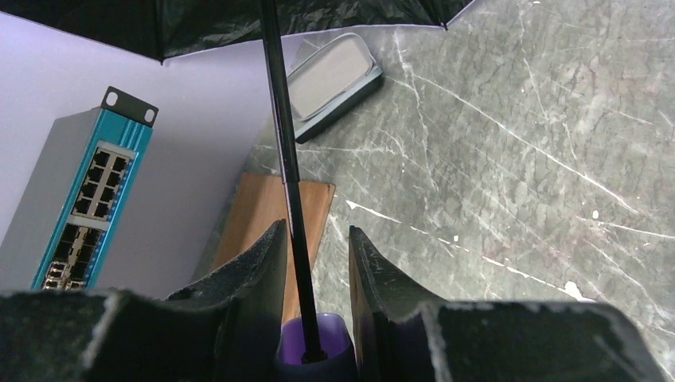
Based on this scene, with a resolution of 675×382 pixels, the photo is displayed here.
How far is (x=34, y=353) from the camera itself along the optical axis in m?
0.03

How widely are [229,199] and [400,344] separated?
0.68 meters

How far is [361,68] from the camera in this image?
573 millimetres

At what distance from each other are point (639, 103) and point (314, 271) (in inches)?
17.41

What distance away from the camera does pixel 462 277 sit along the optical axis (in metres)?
0.40

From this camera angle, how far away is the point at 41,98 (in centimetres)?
46.2

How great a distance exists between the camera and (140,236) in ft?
1.97

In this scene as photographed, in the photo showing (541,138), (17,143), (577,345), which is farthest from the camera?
(17,143)

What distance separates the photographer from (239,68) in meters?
0.64

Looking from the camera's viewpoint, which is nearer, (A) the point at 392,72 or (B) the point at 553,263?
(B) the point at 553,263

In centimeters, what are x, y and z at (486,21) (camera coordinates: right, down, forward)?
(21.2, -24.2, 48.1)

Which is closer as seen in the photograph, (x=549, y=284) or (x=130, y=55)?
(x=549, y=284)

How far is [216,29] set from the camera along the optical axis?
1.724 feet

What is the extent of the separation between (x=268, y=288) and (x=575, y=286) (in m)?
0.37

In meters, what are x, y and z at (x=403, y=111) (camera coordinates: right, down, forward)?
(0.100, -0.123, 0.518)

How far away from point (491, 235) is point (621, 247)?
118 millimetres

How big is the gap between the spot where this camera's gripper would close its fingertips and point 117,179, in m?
0.24

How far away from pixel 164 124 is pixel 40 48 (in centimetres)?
18.0

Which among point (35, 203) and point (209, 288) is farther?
point (35, 203)

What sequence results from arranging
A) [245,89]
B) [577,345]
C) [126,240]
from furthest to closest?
[245,89] → [126,240] → [577,345]

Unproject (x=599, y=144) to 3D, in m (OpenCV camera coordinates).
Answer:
(0.282, -0.052, 0.364)

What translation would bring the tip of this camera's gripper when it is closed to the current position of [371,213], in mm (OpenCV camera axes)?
(56, 12, 349)

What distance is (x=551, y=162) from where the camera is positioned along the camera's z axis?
1.263 ft

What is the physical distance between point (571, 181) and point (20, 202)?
2.299 feet

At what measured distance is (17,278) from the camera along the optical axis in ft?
1.00

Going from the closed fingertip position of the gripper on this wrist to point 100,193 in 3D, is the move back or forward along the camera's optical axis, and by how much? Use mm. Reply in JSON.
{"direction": "forward", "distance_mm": 141}

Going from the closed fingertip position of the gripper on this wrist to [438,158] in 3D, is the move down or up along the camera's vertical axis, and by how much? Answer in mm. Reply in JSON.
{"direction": "up", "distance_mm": 64}
